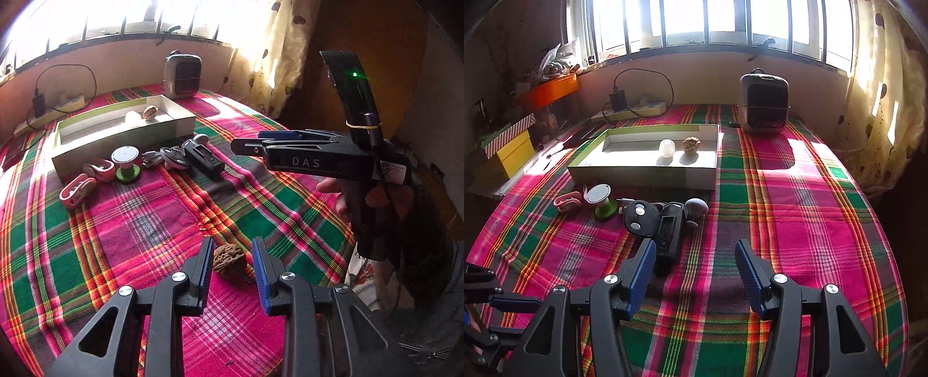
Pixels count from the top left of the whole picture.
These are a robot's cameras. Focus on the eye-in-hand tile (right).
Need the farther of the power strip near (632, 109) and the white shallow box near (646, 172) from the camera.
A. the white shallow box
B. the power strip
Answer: B
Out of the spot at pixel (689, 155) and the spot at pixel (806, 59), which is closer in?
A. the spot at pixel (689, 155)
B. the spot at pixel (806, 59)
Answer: A
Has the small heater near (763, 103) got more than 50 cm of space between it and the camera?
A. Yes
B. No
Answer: B
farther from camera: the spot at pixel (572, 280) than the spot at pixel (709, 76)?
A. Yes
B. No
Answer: B
